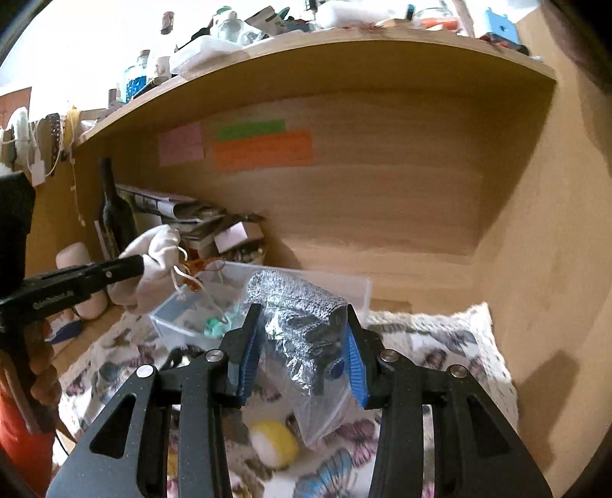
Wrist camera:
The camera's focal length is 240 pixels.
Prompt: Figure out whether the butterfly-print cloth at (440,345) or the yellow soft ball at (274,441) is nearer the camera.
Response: It's the yellow soft ball.

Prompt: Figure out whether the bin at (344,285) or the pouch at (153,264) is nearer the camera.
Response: It's the pouch.

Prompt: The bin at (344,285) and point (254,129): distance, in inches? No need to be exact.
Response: They're about 13 in apart.

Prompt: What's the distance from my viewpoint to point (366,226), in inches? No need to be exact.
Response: About 16 in.

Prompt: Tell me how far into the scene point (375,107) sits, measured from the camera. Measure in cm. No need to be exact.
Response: Looks like 32 cm.

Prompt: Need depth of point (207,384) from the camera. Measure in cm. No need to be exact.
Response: The depth is 6 cm.

